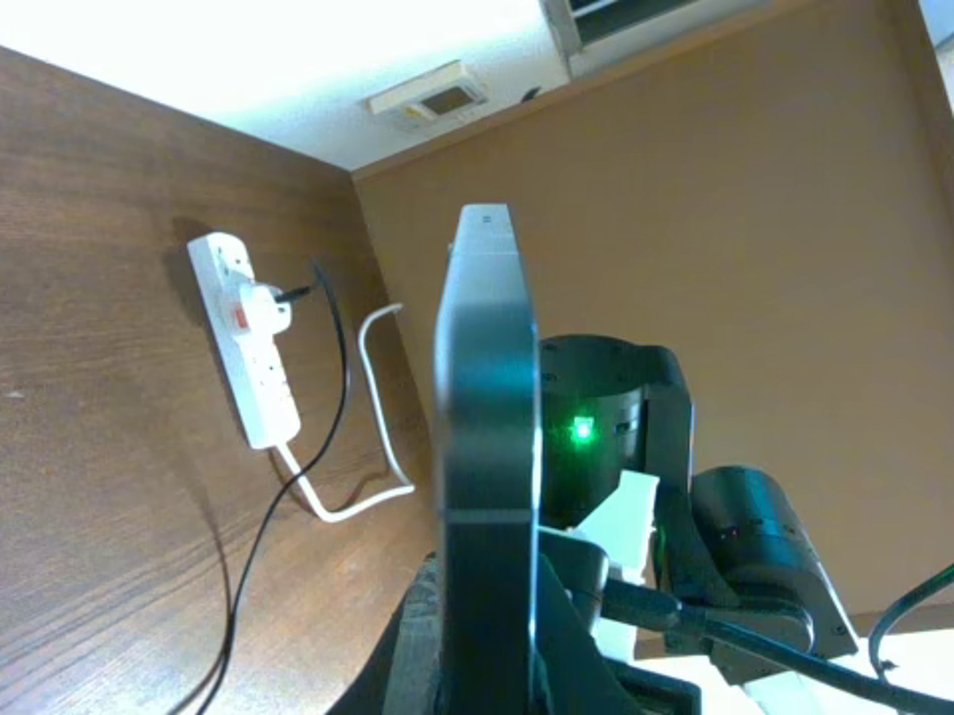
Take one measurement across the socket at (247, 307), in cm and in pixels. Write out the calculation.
Actual size: about 20.7 cm
Edge pixels: (225, 233), (288, 440)
Size in the image = sqrt((288 - 225)^2 + (440 - 233)^2) = 216 px
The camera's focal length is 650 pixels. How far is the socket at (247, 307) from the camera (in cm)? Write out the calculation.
Depth = focal length * actual size / size in the image = 650 * 20.7 / 216 = 62.3 cm
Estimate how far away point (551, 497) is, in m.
0.25
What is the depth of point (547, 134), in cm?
94.2
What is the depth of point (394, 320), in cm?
101.2
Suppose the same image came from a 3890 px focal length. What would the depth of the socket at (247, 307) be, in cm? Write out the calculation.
Depth = focal length * actual size / size in the image = 3890 * 20.7 / 216 = 372.8 cm
